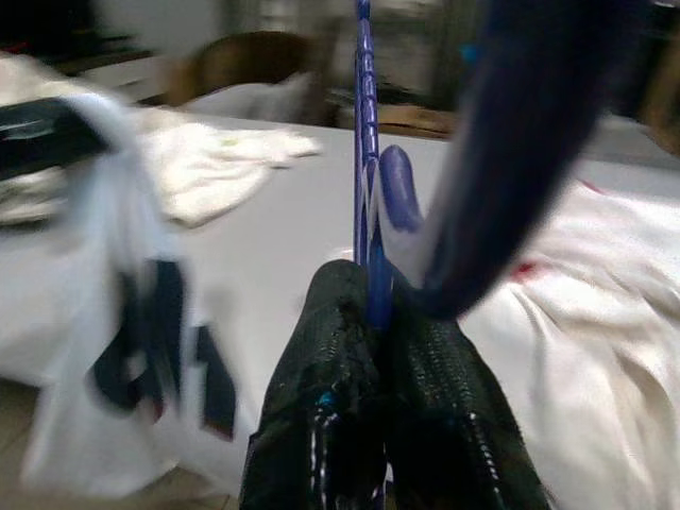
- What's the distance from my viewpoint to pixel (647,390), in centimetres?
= 26.1
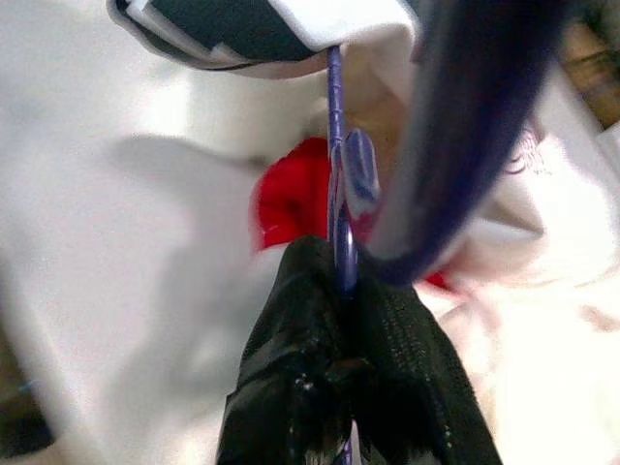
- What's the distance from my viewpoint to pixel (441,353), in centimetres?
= 6.1
